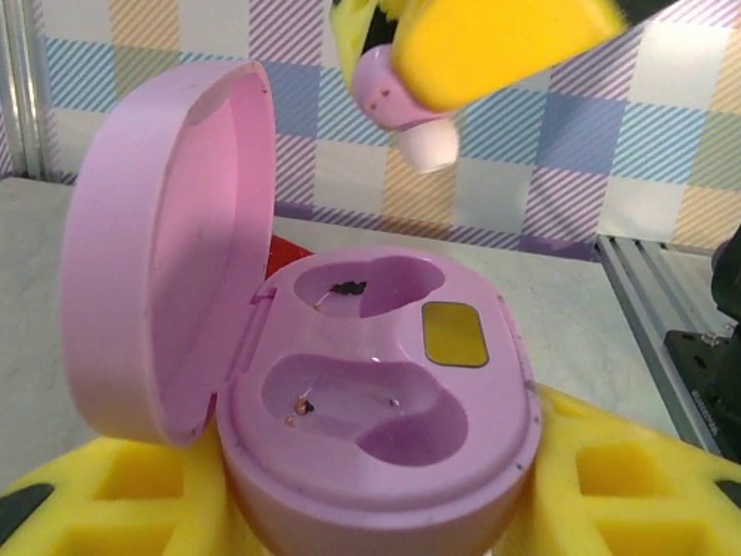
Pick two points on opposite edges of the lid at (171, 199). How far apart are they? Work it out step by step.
Physical span ≈ 4.0 cm
Edge pixels: (141, 440), (188, 66)
Span in the image = √((188 − 141)² + (440 − 66)²) = 377 px
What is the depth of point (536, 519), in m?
0.058
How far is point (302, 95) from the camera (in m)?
0.700
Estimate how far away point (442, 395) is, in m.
0.069
